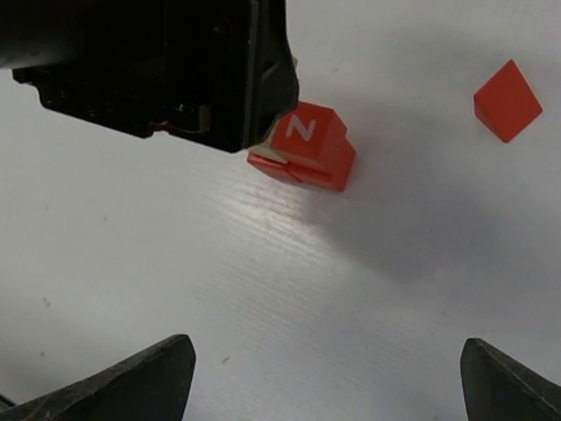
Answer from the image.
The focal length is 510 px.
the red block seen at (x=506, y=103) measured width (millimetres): 32
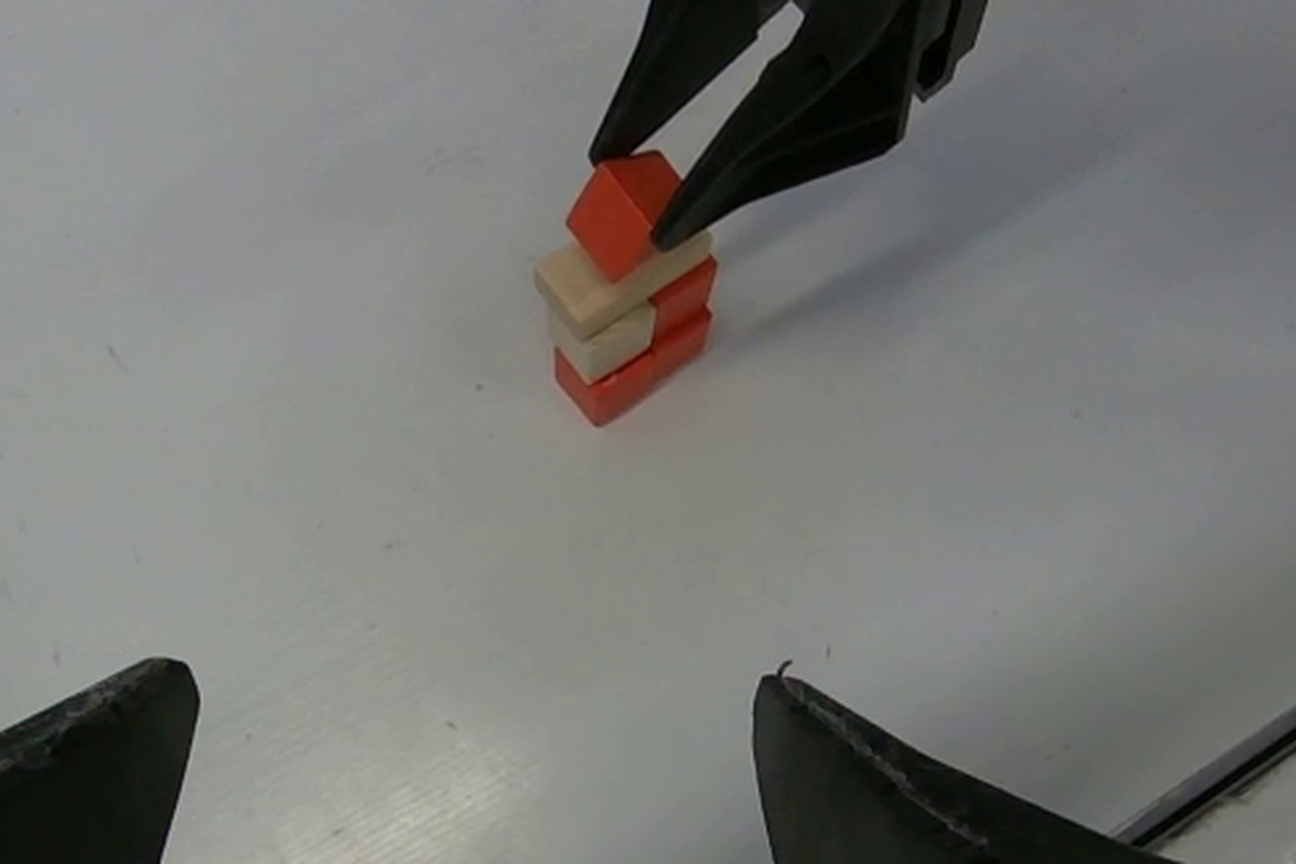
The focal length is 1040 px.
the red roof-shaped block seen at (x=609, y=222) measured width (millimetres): 38
